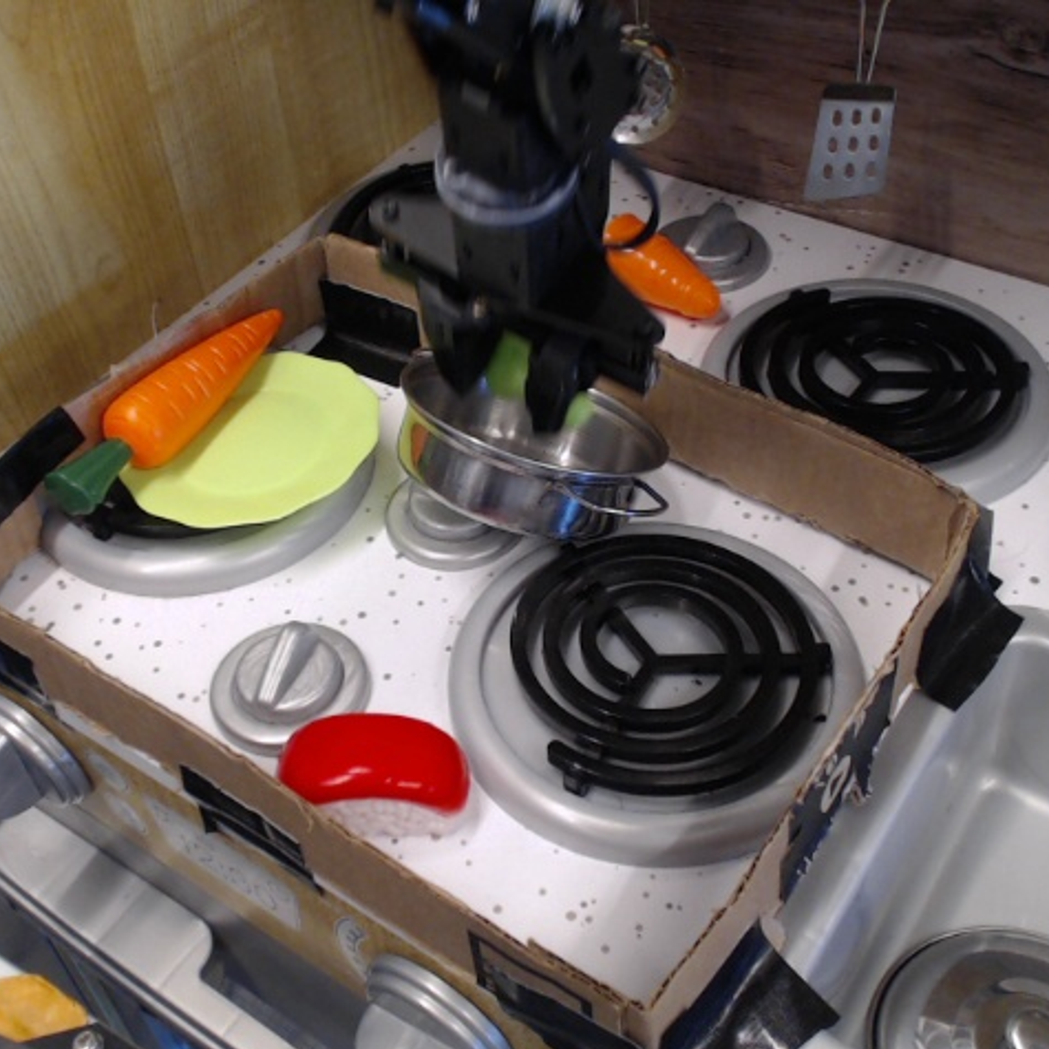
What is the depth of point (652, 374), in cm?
41.2
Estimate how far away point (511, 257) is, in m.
0.383
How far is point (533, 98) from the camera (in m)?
0.333
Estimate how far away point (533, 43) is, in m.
0.304
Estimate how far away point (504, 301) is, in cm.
40.2
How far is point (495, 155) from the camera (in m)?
0.349
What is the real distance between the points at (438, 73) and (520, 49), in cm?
4.2
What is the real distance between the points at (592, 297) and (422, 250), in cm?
5.5
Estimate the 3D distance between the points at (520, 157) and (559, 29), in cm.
4.4
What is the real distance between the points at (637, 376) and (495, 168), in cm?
8.5
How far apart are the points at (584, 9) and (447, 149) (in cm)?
6.8
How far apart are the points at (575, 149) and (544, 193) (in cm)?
1.9
